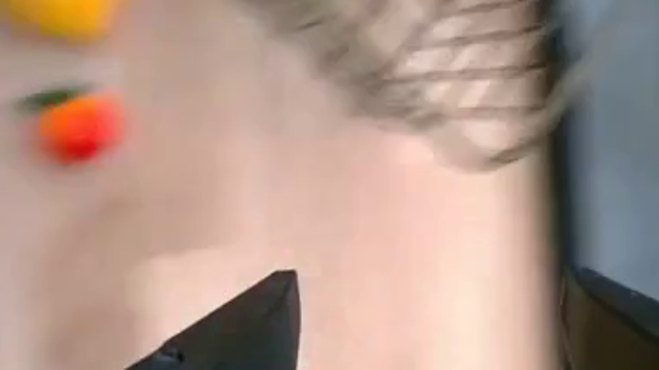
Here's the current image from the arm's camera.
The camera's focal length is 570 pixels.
Operator: Need depth of the point at column 536, row 288 from the camera.
A. 1.431 meters
B. 0.182 meters
C. 0.362 meters
D. 0.719 meters
Robot: C.
Operator: In this photo, does the point at column 471, row 288 lie less than 0.1 meters from the point the shot was taken from?
A. Yes
B. No
Robot: B.
Operator: which one closer to camera, the point at column 73, row 358 or the point at column 651, row 196?
A. the point at column 651, row 196
B. the point at column 73, row 358
Robot: B.
Operator: Depth to the point at column 277, row 44, please.
A. 0.541 meters
B. 0.303 meters
Robot: B.
Operator: What is the true 3D distance from the point at column 536, row 288 to the point at column 651, row 196?
A. 2.681 meters
B. 1.238 meters
C. 5.806 meters
Robot: B.
